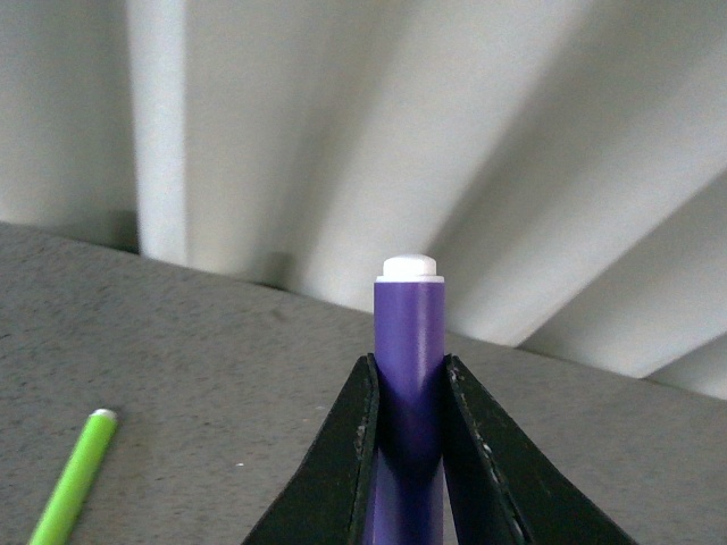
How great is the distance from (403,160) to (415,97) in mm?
41

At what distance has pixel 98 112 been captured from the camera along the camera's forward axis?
315mm

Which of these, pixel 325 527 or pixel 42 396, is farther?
pixel 42 396

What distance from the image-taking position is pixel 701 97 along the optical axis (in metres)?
0.248

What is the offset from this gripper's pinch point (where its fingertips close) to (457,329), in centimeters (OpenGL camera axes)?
(8.5, -2.9, -35.0)

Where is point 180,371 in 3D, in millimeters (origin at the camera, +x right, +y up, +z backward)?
(-131, -66, -322)

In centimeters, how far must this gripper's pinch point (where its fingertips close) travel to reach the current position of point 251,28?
21.0

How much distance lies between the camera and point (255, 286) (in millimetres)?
387

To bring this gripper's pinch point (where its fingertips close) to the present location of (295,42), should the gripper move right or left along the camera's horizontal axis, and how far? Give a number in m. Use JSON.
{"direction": "left", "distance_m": 0.046}

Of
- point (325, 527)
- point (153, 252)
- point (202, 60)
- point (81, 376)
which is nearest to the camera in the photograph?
point (325, 527)

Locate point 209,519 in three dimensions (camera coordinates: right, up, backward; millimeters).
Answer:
(-93, -146, -272)

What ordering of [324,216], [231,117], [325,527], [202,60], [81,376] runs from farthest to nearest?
[324,216], [81,376], [231,117], [202,60], [325,527]

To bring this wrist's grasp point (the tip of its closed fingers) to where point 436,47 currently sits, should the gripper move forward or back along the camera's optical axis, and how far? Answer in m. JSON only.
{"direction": "forward", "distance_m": 0.129}

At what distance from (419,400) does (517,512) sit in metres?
0.032

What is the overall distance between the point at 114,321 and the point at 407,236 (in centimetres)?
22.2

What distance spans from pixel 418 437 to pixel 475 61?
203 millimetres

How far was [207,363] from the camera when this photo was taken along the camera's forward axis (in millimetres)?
332

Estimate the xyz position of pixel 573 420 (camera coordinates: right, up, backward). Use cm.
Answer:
(19.2, -13.0, -41.2)

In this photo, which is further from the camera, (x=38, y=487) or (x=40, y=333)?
(x=40, y=333)

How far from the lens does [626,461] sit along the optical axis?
1.324 ft

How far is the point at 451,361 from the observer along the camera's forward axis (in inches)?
3.76

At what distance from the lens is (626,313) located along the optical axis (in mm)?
443

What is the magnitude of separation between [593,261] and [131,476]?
1.140 ft

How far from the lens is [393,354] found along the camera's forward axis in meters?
0.092

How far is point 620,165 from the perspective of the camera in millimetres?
291

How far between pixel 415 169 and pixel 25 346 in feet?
0.923
